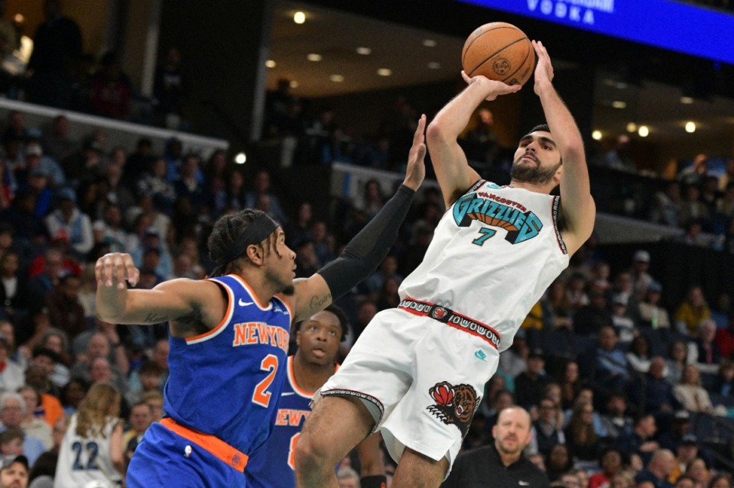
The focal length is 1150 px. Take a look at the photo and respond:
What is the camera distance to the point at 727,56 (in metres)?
18.7

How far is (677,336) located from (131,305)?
13.5 metres

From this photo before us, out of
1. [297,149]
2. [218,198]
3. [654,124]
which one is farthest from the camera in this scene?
[654,124]

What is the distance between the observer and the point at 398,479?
193 inches

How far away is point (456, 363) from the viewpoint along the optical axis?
493cm

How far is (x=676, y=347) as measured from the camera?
16.2 meters

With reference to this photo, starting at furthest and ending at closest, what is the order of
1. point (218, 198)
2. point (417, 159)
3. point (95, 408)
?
1. point (218, 198)
2. point (95, 408)
3. point (417, 159)

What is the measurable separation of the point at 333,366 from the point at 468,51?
200cm

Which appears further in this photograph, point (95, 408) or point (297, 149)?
point (297, 149)

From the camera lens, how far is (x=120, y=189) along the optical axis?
44.9 ft

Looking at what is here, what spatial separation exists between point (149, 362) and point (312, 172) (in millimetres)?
7811

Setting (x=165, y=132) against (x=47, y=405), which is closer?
(x=47, y=405)

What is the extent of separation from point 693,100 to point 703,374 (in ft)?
27.8

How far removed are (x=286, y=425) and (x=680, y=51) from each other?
1365 cm

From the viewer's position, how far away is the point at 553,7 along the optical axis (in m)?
16.6

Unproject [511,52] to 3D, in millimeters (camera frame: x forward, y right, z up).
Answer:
(5637, 704, 937)

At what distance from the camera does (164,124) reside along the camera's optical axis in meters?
16.5

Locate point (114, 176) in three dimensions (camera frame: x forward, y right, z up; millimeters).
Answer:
(13555, -2968, 790)

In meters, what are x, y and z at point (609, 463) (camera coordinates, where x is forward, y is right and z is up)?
(12.53, 2.64, -2.38)

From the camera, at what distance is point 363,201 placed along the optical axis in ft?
55.2

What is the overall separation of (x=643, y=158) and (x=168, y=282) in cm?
2328

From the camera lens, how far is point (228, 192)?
1517 centimetres

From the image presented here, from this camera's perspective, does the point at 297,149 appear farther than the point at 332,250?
Yes
